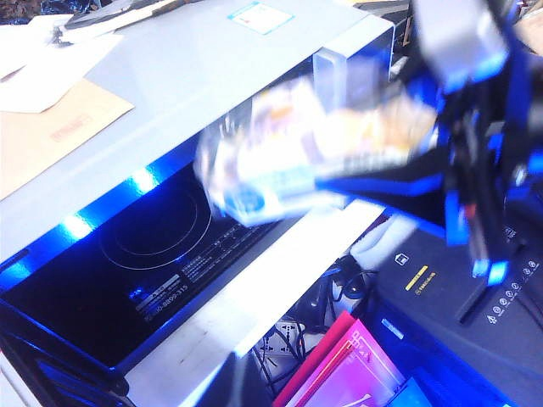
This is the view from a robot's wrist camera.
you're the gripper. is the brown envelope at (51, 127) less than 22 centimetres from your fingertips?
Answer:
Nope
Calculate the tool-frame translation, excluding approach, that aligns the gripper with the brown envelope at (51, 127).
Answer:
19.2 centimetres left, then 2.6 centimetres down
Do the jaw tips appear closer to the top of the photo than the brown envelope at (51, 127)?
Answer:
Nope
